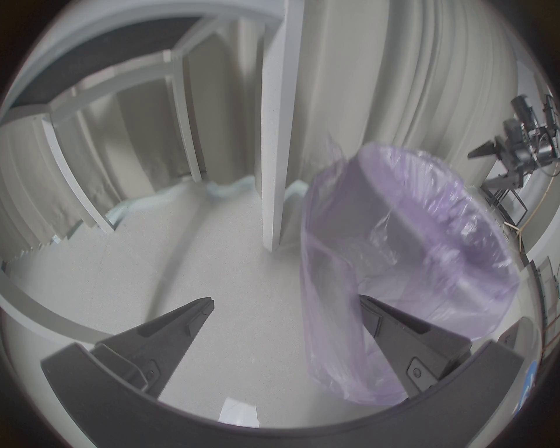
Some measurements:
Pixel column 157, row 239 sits 32 cm from the camera.
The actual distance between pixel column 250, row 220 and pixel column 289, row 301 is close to 22 cm.
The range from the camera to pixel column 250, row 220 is 38 cm.
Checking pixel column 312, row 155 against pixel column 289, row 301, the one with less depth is pixel column 289, row 301.
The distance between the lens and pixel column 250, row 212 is 40 cm.
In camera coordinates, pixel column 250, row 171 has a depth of 46 cm.
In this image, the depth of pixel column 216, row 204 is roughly 42 cm.
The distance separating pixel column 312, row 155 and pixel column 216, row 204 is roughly 31 cm.
